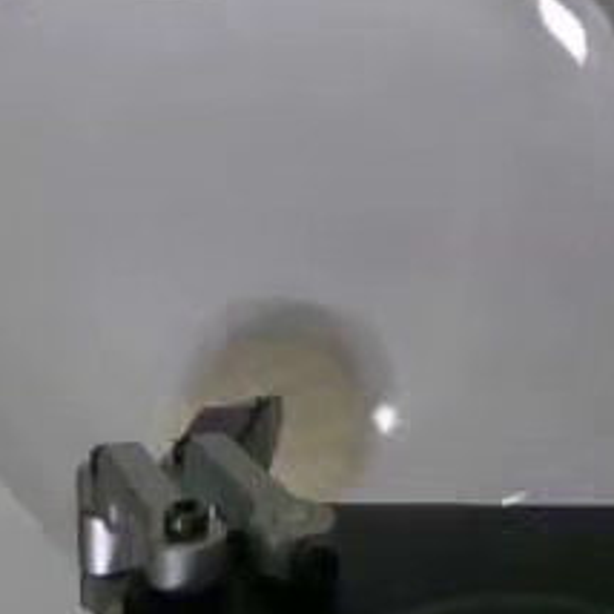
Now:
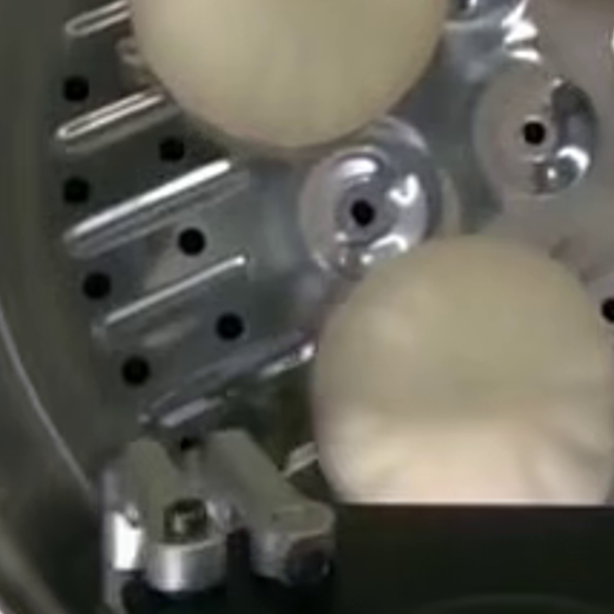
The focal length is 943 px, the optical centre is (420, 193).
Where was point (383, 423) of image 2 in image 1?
out of view
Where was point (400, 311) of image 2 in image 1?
out of view
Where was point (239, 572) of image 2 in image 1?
on the gripper
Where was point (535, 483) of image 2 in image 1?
out of view
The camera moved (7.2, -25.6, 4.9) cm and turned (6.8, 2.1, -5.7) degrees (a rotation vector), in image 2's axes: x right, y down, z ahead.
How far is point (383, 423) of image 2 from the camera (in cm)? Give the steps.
Same point in image 1: out of view, so can't triangulate
Depth ≈ 22.4 cm
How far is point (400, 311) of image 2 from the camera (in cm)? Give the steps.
Same point in image 1: out of view, so can't triangulate
Depth ≈ 23.0 cm
